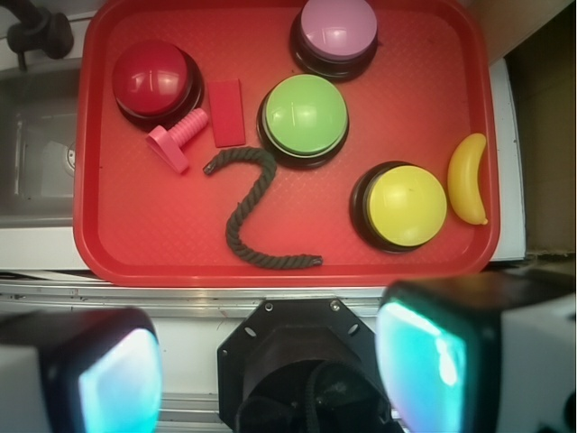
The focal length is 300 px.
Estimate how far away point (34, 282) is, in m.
0.276
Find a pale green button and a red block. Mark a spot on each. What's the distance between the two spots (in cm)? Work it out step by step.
Pale green button: at (306, 115), depth ≈ 25.2 cm
Red block: at (228, 112), depth ≈ 27.7 cm
Gap across the image ≈ 7.2 cm
Depth gap = 27.7 - 25.2 = 2.5 cm
Straight-line distance = √(gap across the image² + depth gap²) = √(7.2² + 2.5²) = 7.6 cm
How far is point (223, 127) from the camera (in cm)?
27.9
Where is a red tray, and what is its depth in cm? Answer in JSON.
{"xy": [117, 244], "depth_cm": 27.9}
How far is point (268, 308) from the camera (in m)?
0.266
